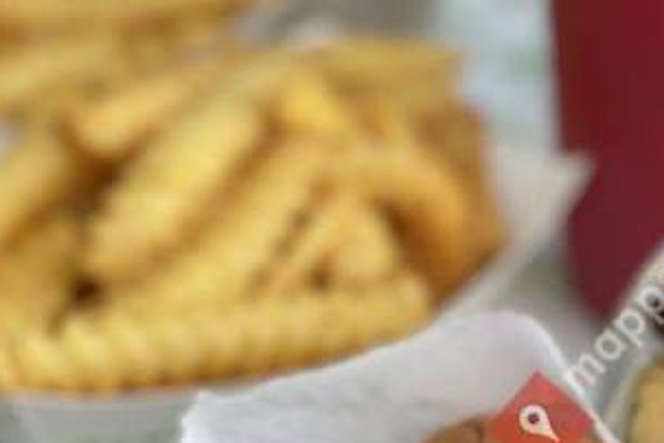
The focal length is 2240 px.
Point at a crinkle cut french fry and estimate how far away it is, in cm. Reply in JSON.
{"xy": [180, 174], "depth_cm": 56.4}
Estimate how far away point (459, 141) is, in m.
0.636
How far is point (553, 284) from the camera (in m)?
0.644
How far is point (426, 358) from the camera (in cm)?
44.2
